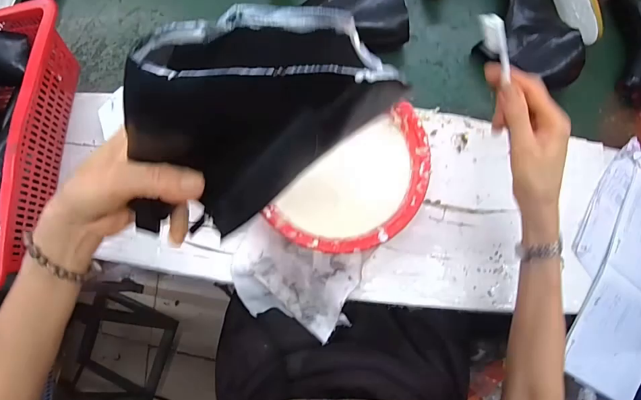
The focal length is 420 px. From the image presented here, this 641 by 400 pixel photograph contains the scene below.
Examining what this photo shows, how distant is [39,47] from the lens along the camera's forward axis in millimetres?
378

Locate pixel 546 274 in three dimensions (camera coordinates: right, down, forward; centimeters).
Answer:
(22.1, 7.3, 35.6)

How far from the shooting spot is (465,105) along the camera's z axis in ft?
1.789

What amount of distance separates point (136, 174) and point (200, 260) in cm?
26.2

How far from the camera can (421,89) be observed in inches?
21.85

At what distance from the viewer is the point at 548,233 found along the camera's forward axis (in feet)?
1.158

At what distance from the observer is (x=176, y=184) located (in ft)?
0.832

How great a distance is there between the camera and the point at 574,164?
0.498m

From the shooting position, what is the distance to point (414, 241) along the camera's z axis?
0.490 m

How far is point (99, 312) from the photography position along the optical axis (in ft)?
3.835

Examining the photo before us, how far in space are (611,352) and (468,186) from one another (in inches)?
13.13

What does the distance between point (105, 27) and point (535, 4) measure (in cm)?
70.3

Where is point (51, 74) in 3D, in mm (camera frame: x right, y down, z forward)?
(-344, -161, 435)

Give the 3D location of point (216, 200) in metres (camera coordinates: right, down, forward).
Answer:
(-0.075, 0.000, 0.294)

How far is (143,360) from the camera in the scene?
116.5 centimetres
